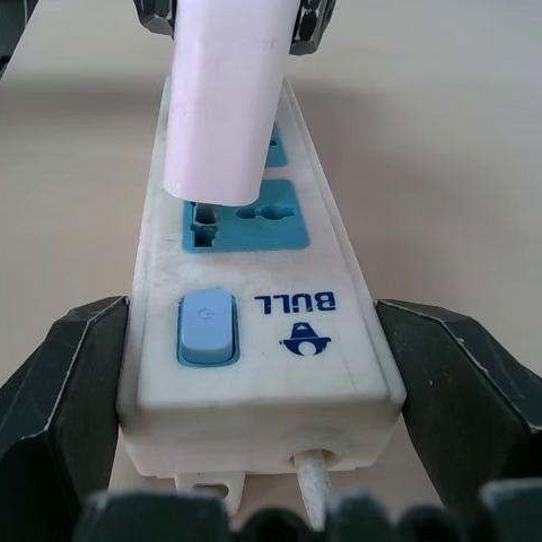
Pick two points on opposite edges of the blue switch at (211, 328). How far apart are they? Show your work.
Real size ≈ 1.1 cm
Endpoints: (178, 328), (235, 328)
Apparent size = 235 − 178 = 57 px
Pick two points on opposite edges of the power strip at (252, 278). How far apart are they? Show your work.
Real size ≈ 5.6 cm
Endpoints: (130, 321), (350, 244)
Apparent size = √((350 − 130)² + (321 − 244)²) = 233 px
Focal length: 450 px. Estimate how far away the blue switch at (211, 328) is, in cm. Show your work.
Depth = focal length × real size / apparent size = 450 × 1.1 / 57 = 8.7 cm
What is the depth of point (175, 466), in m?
0.092
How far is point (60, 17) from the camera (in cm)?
37.3
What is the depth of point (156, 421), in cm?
8.1
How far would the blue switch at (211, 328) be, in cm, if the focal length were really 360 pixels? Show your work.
Depth = focal length × real size / apparent size = 360 × 1.1 / 57 = 6.9 cm
